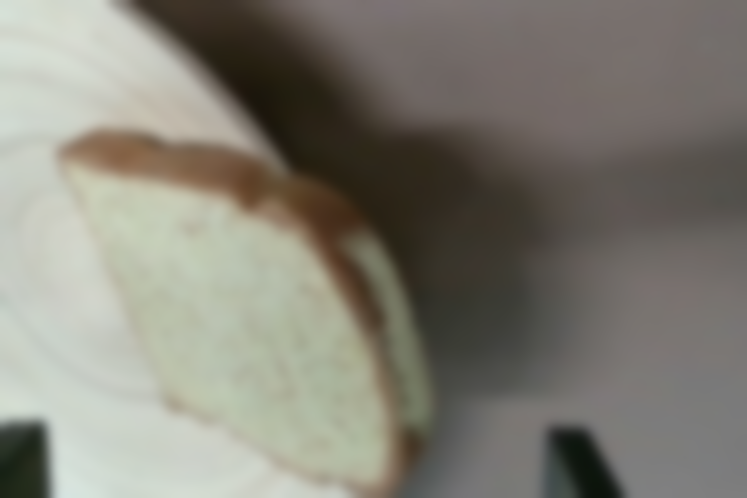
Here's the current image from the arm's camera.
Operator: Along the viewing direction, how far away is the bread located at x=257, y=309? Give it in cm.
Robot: ~25.1 cm
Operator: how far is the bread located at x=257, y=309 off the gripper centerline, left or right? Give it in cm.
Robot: 1.9 cm to the left
